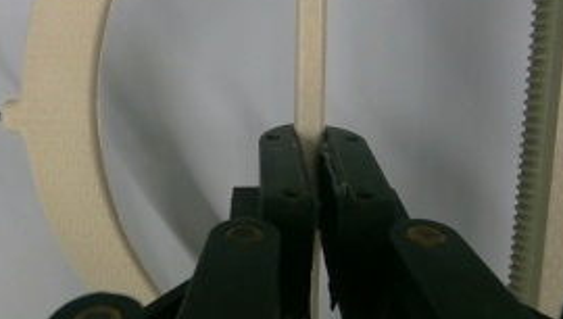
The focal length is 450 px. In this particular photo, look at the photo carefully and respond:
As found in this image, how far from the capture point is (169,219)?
144 millimetres

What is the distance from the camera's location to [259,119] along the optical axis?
0.449 feet

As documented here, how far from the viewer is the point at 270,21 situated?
132 mm

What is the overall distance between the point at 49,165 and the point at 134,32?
0.061 metres

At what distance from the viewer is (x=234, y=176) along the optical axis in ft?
0.459

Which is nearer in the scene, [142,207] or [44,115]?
[44,115]

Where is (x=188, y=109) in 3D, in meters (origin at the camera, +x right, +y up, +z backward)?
(-0.029, 0.015, -0.138)

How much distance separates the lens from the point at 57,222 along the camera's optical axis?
0.301 feet

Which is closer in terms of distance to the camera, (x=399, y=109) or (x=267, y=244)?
(x=267, y=244)

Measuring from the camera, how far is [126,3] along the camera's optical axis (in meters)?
0.134

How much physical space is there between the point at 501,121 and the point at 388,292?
8.2 centimetres

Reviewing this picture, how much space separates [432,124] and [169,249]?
9.0 centimetres

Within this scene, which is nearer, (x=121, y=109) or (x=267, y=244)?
(x=267, y=244)

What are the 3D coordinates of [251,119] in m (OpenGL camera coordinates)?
(-0.009, 0.012, -0.137)

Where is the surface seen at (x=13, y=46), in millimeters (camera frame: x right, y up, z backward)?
(-85, 36, -139)

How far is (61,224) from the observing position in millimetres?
92

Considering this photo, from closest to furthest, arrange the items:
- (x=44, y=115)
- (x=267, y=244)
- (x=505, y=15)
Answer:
(x=267, y=244) → (x=44, y=115) → (x=505, y=15)

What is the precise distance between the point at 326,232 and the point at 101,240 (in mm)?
47

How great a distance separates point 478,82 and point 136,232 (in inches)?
4.48

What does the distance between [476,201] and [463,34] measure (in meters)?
0.049

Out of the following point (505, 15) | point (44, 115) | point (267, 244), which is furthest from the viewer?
point (505, 15)

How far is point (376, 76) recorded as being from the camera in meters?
0.132

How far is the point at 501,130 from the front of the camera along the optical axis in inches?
5.18
